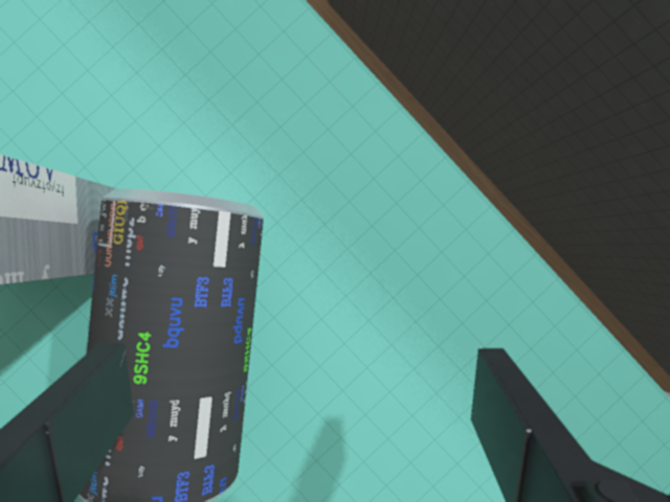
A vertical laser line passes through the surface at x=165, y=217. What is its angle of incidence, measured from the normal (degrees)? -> 4
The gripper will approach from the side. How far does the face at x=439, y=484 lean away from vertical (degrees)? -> 90
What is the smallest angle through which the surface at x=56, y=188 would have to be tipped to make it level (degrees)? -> 90
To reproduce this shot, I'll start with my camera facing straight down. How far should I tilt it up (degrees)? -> 2
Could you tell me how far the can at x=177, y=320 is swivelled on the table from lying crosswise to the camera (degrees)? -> 84
